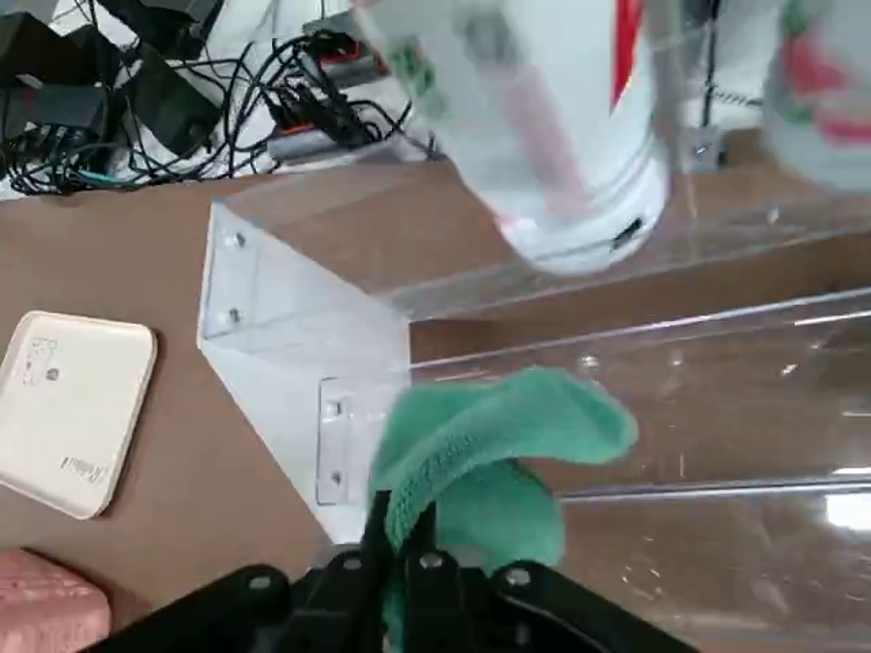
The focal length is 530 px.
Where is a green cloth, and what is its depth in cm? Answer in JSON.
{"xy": [455, 436], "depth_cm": 14.2}
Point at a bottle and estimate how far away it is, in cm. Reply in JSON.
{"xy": [534, 94], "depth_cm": 11.6}
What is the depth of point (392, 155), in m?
0.525
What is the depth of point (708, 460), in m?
0.338
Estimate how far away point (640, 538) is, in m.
0.342
